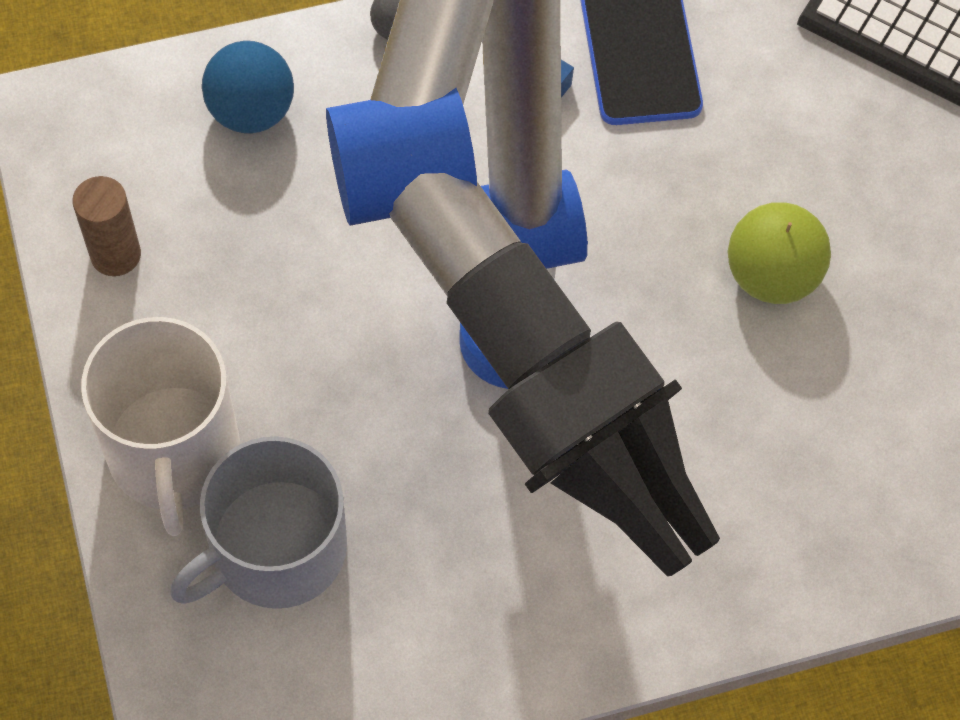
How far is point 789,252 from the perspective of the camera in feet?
4.395

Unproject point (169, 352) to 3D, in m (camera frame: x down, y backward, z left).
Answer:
(-0.005, -1.295, 0.206)

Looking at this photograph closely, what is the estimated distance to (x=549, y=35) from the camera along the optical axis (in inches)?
42.74

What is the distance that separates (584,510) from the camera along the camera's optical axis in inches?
52.16

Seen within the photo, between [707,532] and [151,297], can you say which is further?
[151,297]

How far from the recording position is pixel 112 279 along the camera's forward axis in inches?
54.55

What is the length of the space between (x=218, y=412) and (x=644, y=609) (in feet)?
1.024

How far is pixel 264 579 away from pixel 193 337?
0.163 m

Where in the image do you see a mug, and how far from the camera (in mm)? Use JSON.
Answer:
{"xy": [157, 405], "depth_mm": 1342}

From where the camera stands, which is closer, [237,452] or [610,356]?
[610,356]

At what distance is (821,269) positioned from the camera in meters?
1.353

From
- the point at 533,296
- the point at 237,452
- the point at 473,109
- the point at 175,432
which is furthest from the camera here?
the point at 473,109

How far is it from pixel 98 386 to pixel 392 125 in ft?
1.364

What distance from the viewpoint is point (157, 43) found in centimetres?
146.9

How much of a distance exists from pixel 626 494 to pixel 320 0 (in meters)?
1.775

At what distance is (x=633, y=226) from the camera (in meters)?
1.417

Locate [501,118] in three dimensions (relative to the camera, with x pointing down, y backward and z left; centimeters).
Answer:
(-14.0, -112.8, -1.2)

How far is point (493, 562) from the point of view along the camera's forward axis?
130.7 cm
